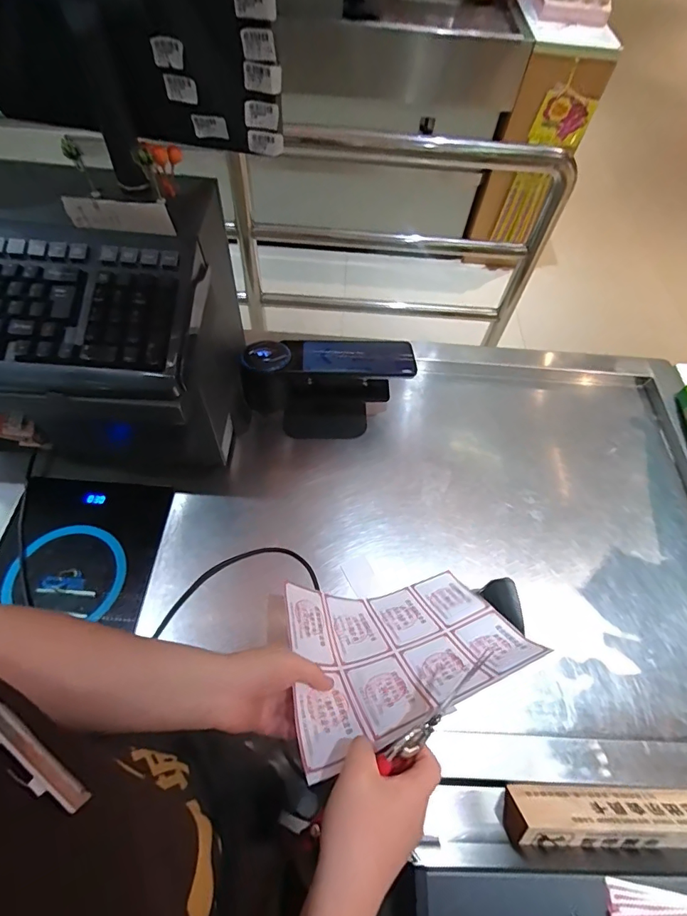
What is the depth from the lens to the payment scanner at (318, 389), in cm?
65.9
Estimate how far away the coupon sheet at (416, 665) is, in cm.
45.4
